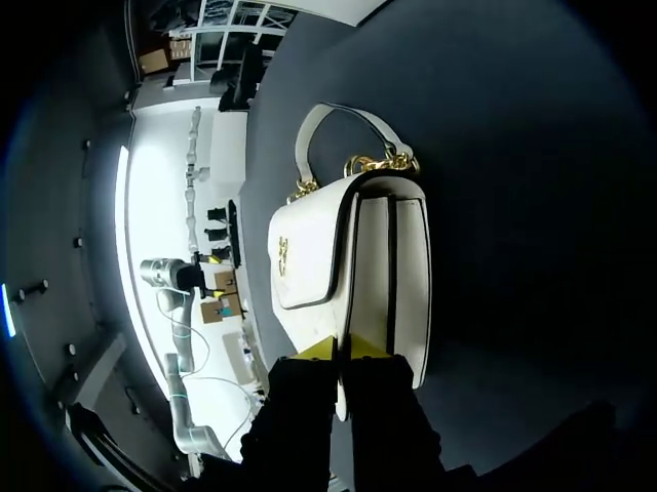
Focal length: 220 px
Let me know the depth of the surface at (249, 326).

274.1 cm

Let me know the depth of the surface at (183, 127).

217.2 cm

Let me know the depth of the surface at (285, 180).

33.9 cm

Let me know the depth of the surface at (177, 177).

225.9 cm

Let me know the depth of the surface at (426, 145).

11.6 cm

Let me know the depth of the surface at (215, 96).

226.9 cm

